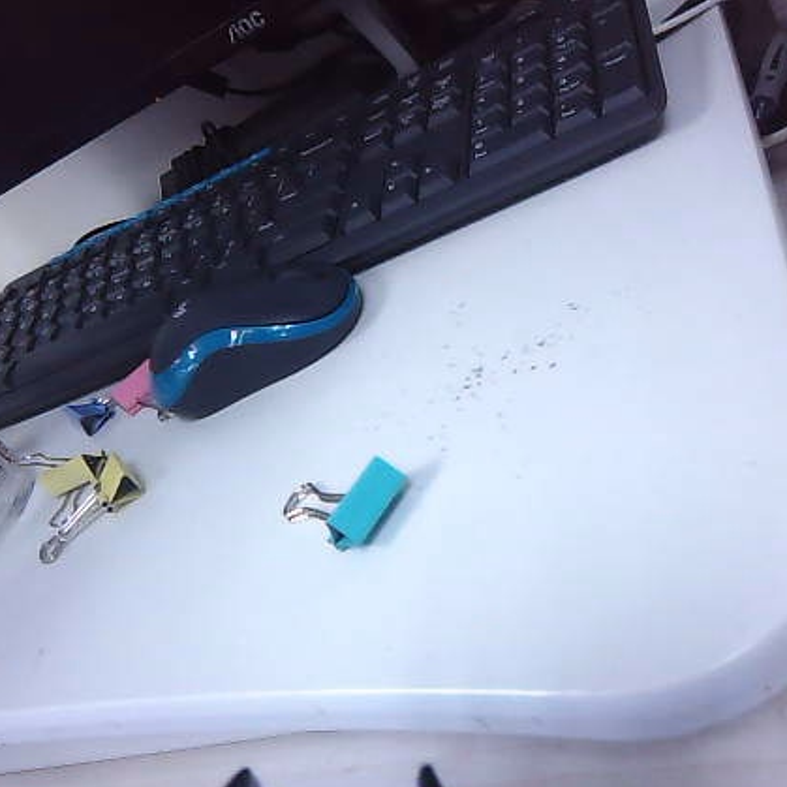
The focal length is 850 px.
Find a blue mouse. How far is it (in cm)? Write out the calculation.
Pixel: (233, 337)
Edge pixels: (152, 375), (351, 276)
Size in pixels = √((351 − 152)² + (375 − 276)²) = 222 px
True size ≈ 9.2 cm
Depth = focal length × true size ÷ size in pixels = 850 × 9.2 ÷ 222 = 35.2 cm
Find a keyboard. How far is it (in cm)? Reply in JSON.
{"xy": [555, 91], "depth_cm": 36.0}
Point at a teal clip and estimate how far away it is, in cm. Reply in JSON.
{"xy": [363, 506], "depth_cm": 24.4}
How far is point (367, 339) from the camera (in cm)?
34.1
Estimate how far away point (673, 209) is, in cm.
29.7
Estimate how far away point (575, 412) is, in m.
0.25
